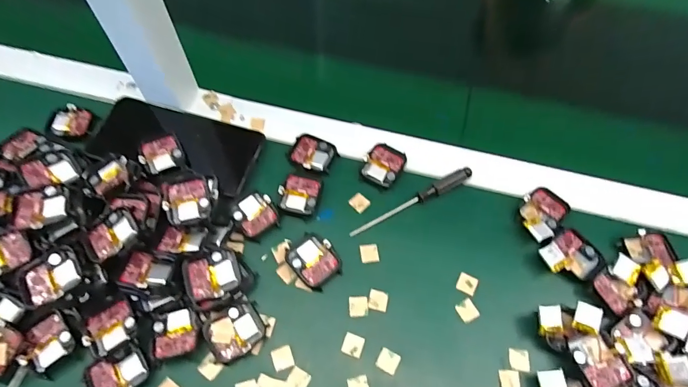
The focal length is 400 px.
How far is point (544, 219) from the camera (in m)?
0.366
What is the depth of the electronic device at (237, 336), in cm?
32.2
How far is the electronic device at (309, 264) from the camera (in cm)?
35.1
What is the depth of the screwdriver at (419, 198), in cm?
37.8
